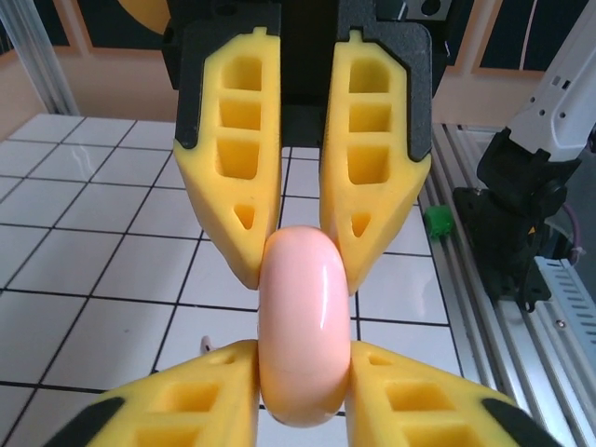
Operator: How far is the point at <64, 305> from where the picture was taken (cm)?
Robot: 40.0cm
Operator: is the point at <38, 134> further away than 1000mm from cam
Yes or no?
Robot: no
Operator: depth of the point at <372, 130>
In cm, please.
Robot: 10.1cm
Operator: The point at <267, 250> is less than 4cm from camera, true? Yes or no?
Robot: no
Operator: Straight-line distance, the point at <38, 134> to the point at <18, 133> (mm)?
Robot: 37mm
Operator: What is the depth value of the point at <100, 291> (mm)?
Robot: 417mm
